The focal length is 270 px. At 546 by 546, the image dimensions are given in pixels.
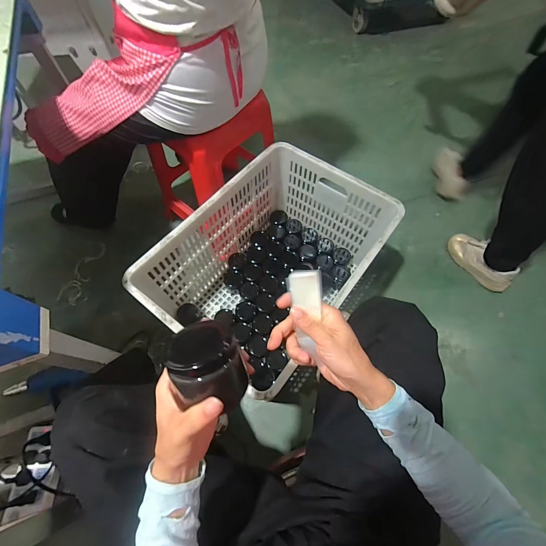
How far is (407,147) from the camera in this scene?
4.041ft

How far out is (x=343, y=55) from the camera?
1.501 metres

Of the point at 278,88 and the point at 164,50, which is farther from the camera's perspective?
the point at 278,88

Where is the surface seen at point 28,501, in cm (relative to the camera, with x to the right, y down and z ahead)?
(-58.9, 54.9, 63.8)

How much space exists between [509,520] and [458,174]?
1081mm

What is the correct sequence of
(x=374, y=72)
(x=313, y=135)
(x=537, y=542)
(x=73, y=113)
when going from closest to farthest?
1. (x=537, y=542)
2. (x=73, y=113)
3. (x=313, y=135)
4. (x=374, y=72)

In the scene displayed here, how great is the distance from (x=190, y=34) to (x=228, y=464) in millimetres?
756

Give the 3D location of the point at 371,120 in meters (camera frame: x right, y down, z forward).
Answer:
(0.505, -0.788, 1.369)

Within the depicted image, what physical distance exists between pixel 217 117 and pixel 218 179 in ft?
0.502

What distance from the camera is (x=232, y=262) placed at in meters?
1.109

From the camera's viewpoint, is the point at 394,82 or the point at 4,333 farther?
the point at 394,82

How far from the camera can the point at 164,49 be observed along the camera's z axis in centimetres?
47.9

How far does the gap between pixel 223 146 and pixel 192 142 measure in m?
0.081

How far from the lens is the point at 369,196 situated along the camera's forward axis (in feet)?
2.390

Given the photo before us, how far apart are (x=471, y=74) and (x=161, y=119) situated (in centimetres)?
167.6

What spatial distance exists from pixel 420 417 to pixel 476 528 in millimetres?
116

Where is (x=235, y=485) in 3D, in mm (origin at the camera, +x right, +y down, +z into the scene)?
(-60, 344, 434)

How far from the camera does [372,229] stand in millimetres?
807

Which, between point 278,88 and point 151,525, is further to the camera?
point 278,88

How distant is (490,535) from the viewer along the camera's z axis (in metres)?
0.263

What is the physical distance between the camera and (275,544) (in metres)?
0.328

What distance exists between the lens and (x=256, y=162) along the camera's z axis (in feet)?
2.442

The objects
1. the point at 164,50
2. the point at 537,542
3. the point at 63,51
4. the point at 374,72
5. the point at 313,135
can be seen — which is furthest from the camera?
the point at 374,72
